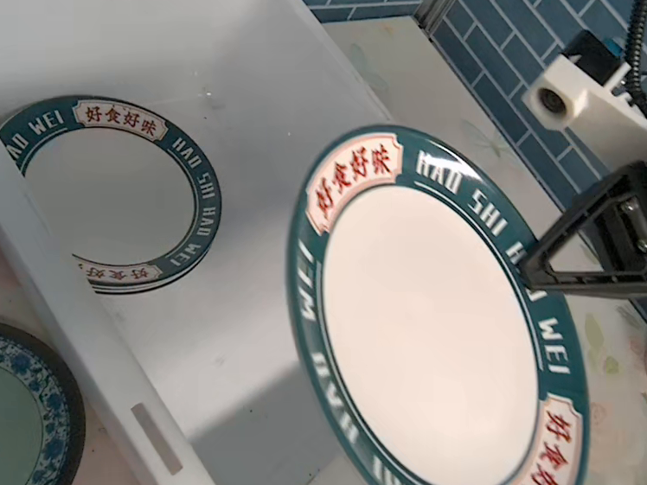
### What distance separates the surface at (17, 391) from the camera, in mm? A rough figure will do. Format: JSON
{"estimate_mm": 425}

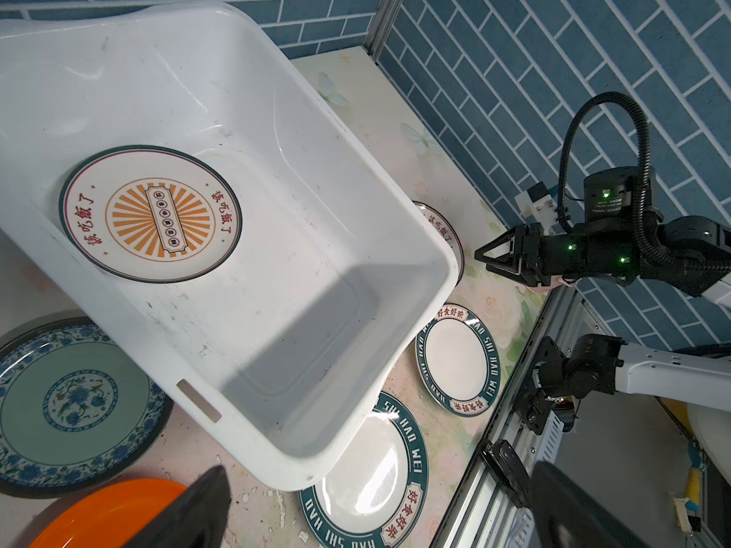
### What distance separates the surface at (474, 147) from the camera, in mm? A rough figure will do. Format: JSON
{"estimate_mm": 774}

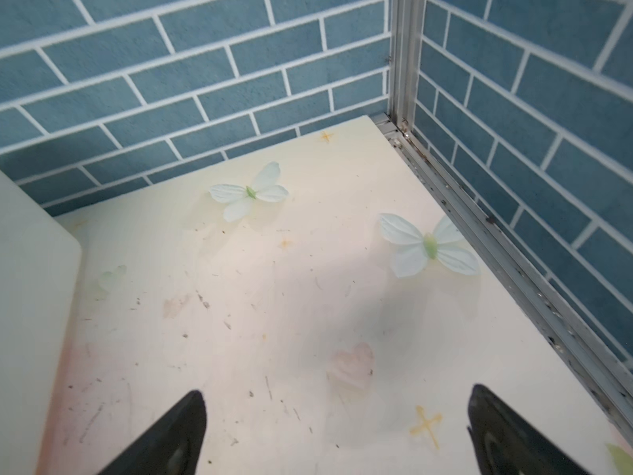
### What distance separates the surface at (309, 170) from the camera, in mm? A rough figure will do. Format: JSON
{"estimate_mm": 386}

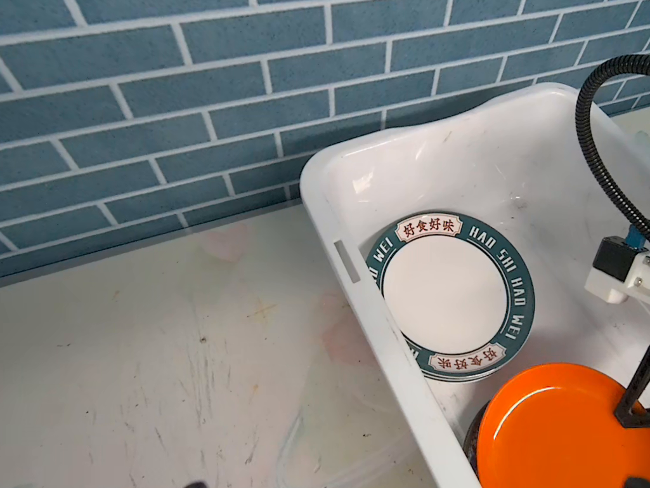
### What distance separates the surface at (383, 441) from the camera, in mm? A rough figure will do. Format: JSON
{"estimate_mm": 386}

